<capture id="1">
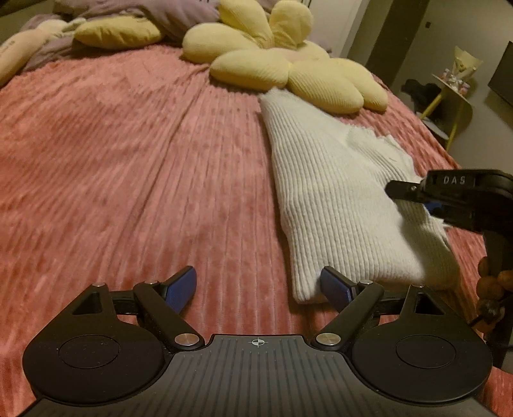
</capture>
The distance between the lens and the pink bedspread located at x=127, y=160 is 23.1cm.
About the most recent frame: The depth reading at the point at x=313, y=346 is 6.0cm.
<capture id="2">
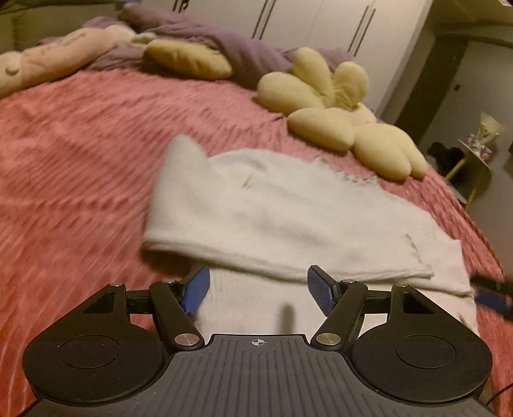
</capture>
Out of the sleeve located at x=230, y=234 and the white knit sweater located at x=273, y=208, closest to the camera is the sleeve.
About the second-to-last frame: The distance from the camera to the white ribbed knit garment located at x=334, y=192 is 19.1cm.
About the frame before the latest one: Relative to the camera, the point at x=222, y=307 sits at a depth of 15.5cm.
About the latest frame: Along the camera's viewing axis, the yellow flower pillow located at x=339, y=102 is 67.1cm out.
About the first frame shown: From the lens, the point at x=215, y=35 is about 44.1cm away.
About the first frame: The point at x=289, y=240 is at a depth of 18.4cm.
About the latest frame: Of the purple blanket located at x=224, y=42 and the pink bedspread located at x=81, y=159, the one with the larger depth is the purple blanket.
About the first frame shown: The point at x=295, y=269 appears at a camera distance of 15.9cm.
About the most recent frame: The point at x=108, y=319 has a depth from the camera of 6.2cm.
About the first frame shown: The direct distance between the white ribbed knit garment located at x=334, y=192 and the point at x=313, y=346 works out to 15.0cm.
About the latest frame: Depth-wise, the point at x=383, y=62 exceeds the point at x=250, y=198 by 136.6cm.
